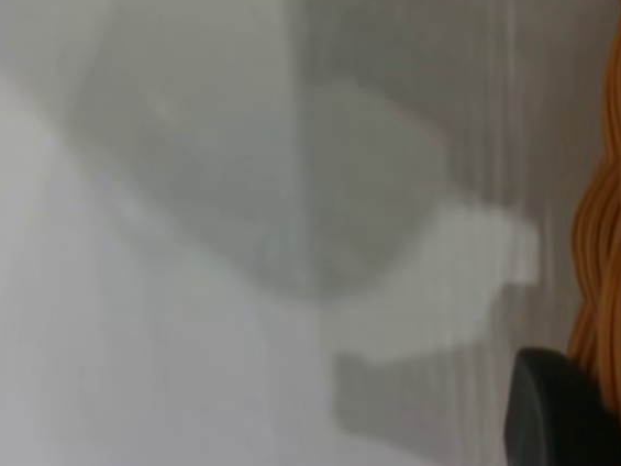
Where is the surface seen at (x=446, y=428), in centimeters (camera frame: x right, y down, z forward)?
(3.9, 5.6, 19.3)

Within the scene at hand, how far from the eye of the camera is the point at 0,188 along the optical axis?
0.225 meters

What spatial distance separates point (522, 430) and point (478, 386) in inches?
2.75

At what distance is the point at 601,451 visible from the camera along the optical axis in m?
0.092

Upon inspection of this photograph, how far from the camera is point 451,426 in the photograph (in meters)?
0.192

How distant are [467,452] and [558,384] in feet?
0.291

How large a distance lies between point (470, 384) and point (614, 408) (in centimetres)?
8.6

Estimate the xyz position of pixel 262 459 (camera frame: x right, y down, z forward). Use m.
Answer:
(-0.015, 0.071, 0.209)

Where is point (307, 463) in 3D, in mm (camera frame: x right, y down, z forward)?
(-1, 70, 205)

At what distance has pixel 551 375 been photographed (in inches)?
4.53

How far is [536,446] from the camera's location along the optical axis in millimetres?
107

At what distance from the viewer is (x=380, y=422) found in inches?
7.80

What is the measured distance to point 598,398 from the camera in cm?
10.8

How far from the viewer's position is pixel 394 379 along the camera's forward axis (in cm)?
19.6

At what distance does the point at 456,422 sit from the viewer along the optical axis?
0.192 m
